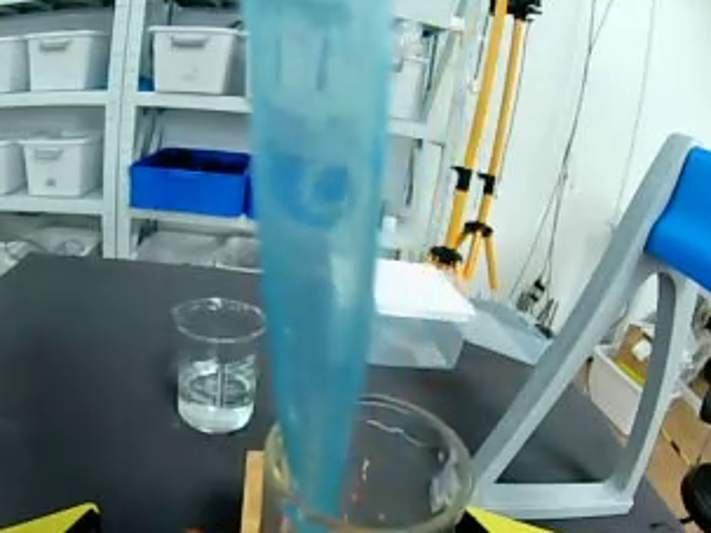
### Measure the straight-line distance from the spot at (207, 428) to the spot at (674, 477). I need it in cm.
about 202.8 cm

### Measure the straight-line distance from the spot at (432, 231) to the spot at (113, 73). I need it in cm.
about 129.3 cm

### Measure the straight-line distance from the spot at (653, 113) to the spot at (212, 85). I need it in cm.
about 234.0 cm

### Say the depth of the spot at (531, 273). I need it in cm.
about 255.8 cm

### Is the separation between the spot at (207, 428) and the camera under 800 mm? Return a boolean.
true

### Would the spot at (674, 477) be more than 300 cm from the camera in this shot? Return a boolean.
false

